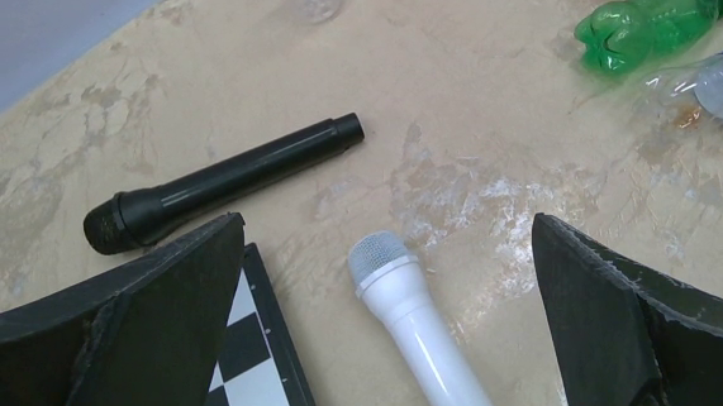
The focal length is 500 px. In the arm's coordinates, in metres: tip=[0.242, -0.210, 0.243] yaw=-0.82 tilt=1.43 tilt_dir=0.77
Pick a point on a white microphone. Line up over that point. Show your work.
White microphone: at (393, 285)
Spot straight below the gripper: (444, 351)
Error right in the image ≈ -0.031 m
Error up in the image ≈ 0.040 m
Image right, in the arm's axes = (cos(yaw), sin(yaw)) = (cos(-0.82), sin(-0.82)) = (0.682, -0.731)
Image up, in the arm's axes = (-sin(yaw), cos(yaw)) = (0.731, 0.682)
Move = error right * image right + error up * image up = -0.031 * (0.682, -0.731) + 0.040 * (0.731, 0.682) = (0.008, 0.050) m
Goal = tip + move = (0.242, -0.210) + (0.008, 0.050) = (0.250, -0.160) m
Distance to move = sqrt(0.008^2 + 0.050^2) = 0.051 m
Lined up before the move (within 0.02 m)? 0.051 >= 0.02, so no
